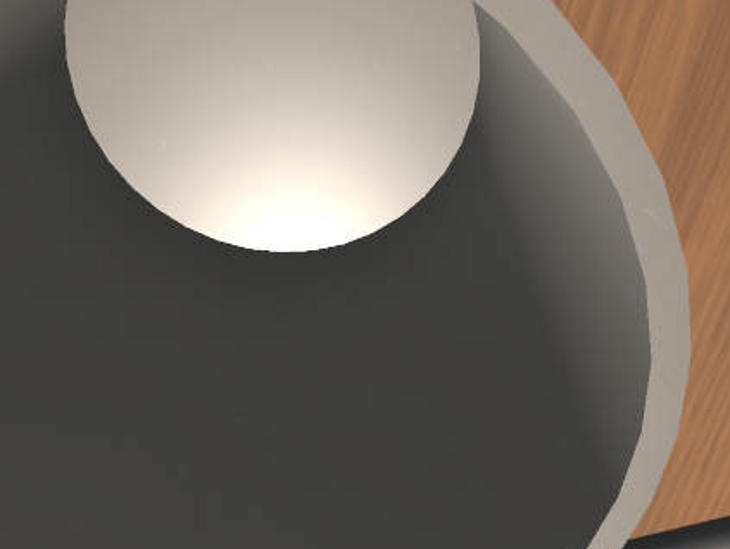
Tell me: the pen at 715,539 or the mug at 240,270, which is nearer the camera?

The mug

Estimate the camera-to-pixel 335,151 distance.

16.4 cm

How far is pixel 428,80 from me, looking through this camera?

15.6 cm

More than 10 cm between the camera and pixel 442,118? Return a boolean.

True

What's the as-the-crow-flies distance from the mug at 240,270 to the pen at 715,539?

15.1 cm

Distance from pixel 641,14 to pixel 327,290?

8.3 cm

